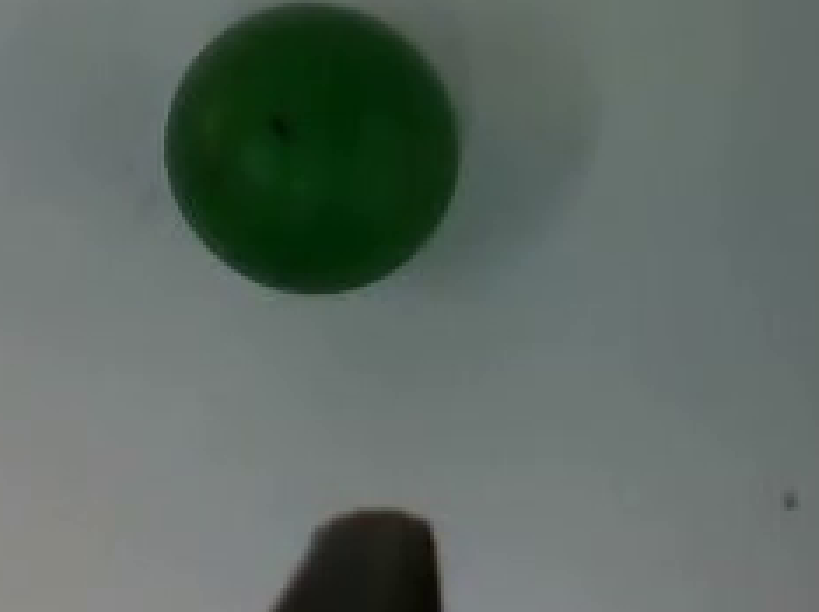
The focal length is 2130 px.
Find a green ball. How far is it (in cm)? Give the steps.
Location: (313, 145)
Endpoints: (166, 148), (460, 148)
Size in the image = 460 - 166 = 294 px
Physical size ≈ 4.4 cm
Distance from the camera = focal length * physical size / size in the image = 2130 * 4.4 / 294 = 31.9 cm
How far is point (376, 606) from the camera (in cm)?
10.2
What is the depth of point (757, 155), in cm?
34.8
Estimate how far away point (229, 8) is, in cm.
35.7
